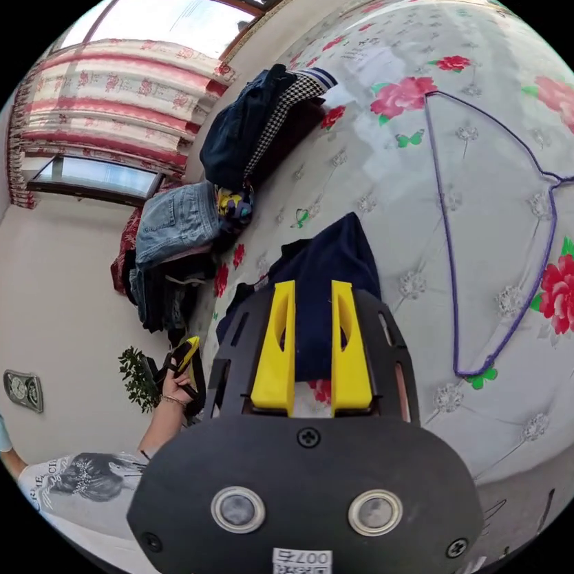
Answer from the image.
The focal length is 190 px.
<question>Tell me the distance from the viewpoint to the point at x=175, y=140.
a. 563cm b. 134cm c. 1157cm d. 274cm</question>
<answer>b. 134cm</answer>
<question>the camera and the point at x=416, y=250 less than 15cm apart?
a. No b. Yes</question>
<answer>a. No</answer>
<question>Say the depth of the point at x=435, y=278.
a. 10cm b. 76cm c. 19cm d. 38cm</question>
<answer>c. 19cm</answer>
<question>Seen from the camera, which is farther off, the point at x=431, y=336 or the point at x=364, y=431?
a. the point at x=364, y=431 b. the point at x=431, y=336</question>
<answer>b. the point at x=431, y=336</answer>
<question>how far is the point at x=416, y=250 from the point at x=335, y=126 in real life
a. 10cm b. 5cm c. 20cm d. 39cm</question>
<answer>d. 39cm</answer>
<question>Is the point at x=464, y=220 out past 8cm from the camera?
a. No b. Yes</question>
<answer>b. Yes</answer>
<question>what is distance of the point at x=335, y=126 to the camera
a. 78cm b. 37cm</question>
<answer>b. 37cm</answer>
